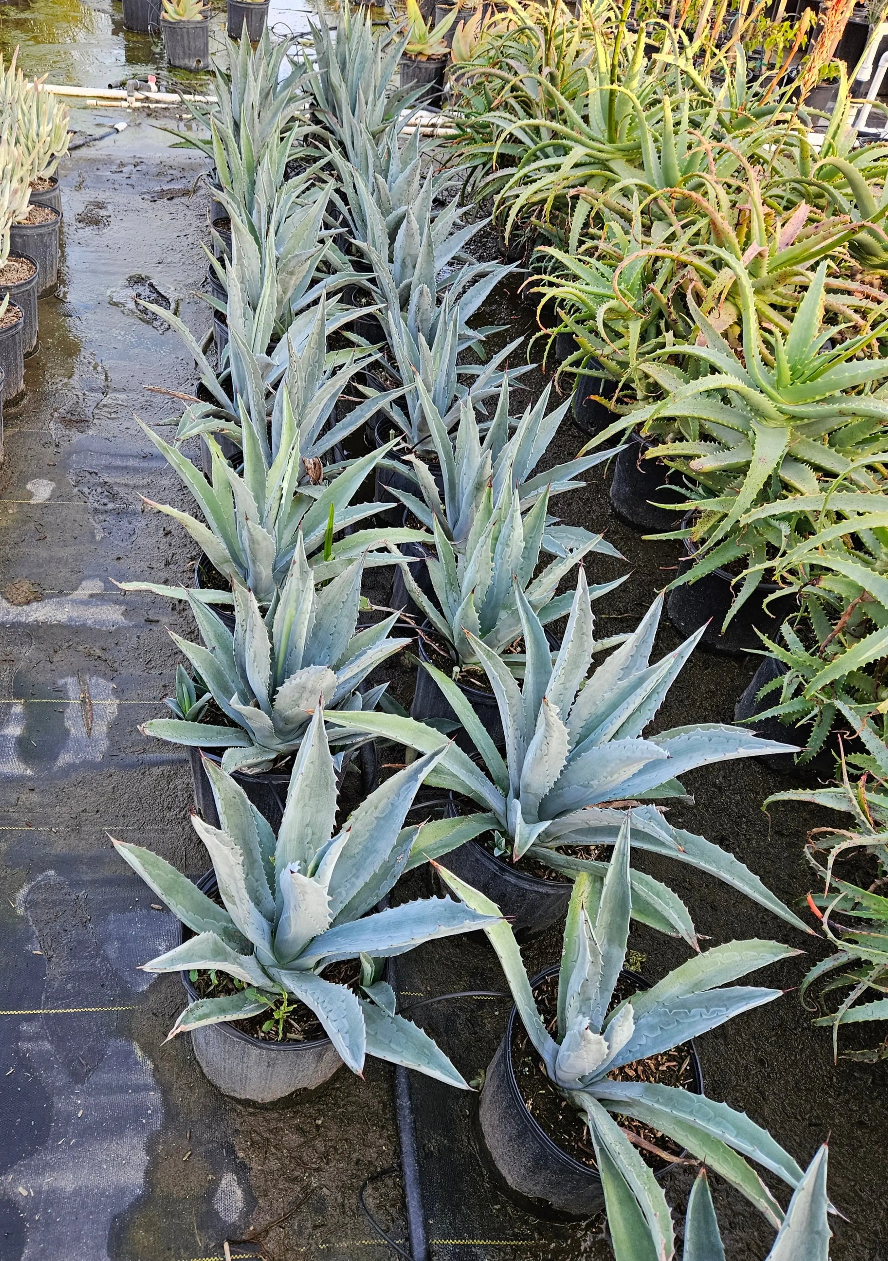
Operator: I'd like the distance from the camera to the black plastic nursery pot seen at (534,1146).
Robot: Roughly 1.40 m.
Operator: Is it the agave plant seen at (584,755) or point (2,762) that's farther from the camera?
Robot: Point (2,762) is further.
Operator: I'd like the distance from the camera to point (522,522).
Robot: It's about 1.78 m away.
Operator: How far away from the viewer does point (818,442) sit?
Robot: The camera is 2.08 m from point (818,442).
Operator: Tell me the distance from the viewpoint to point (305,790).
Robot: Close to 1.34 m.
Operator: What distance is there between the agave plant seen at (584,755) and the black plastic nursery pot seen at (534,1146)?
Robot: I get 0.46 m.
